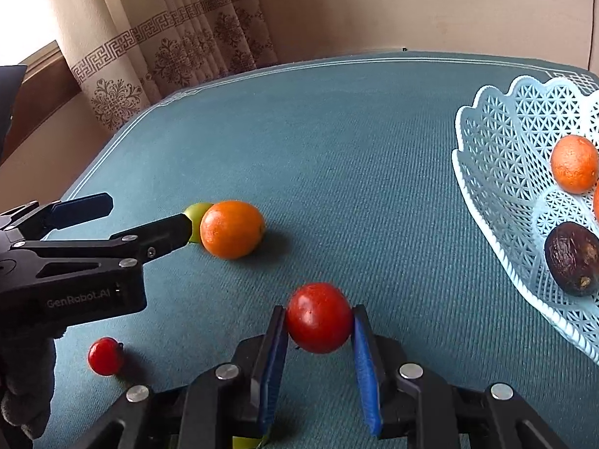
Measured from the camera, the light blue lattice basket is 15.0 cm away.
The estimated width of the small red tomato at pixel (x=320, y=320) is 2.5 cm.
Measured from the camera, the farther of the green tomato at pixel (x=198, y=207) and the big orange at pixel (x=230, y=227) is the green tomato.
